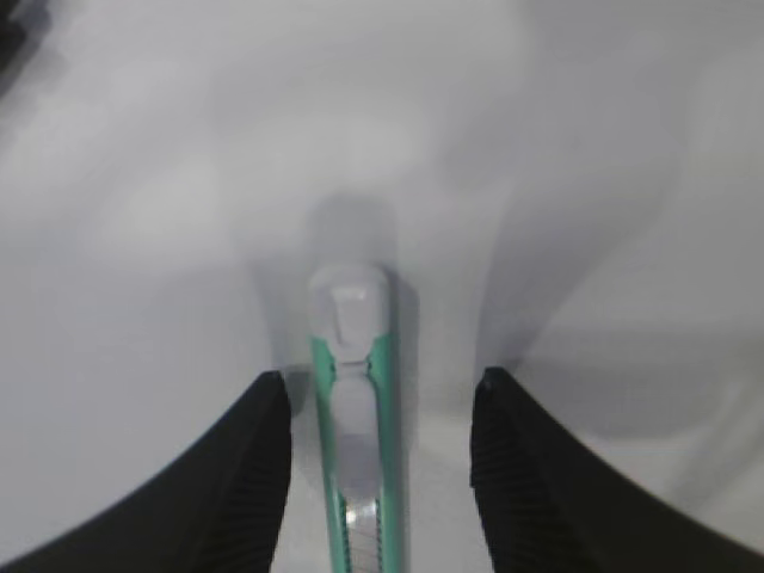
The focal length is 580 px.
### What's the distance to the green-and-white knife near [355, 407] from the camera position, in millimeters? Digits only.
113

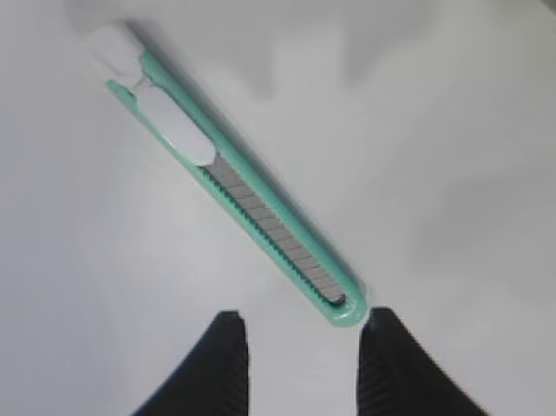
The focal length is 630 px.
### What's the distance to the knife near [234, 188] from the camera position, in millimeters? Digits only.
195

